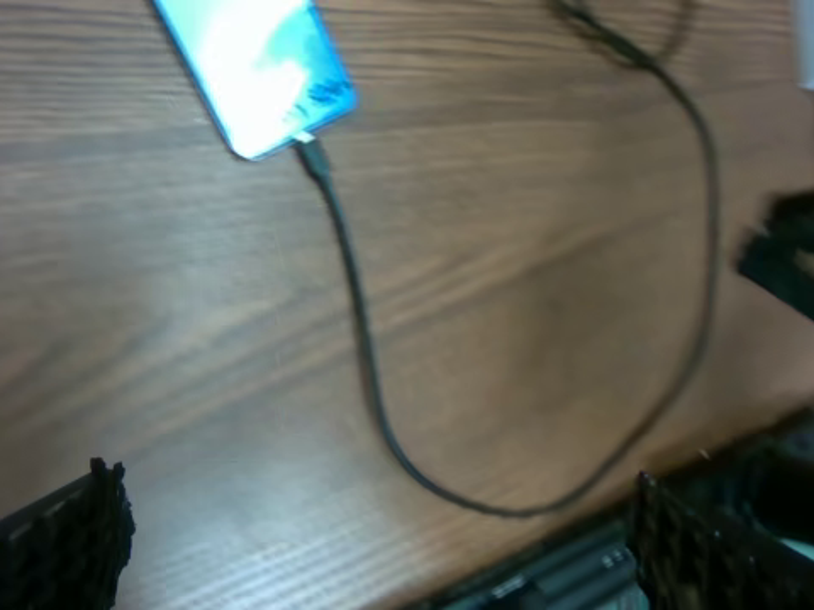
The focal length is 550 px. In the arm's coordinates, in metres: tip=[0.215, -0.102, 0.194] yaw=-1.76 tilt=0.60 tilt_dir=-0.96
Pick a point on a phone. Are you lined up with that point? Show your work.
Phone: pixel (256, 48)
Going straight down, the gripper lands at: (209, 355)
Error right in the image ≈ 0.022 m
Error up in the image ≈ 0.158 m
Image right, in the arm's axes = (cos(yaw), sin(yaw)) = (cos(-1.76), sin(-1.76)) = (-0.188, -0.982)
Image up, in the arm's axes = (-sin(yaw), cos(yaw)) = (0.982, -0.188)
Move = error right * image right + error up * image up = 0.022 * (-0.188, -0.982) + 0.158 * (0.982, -0.188) = (0.151, -0.051) m
Target = tip + move = (0.215, -0.102) + (0.151, -0.051) = (0.366, -0.153) m
Distance to move = sqrt(0.151^2 + (-0.051)^2) = 0.159 m
Lined up (within 0.02 m)? 0.159 >= 0.02, so no
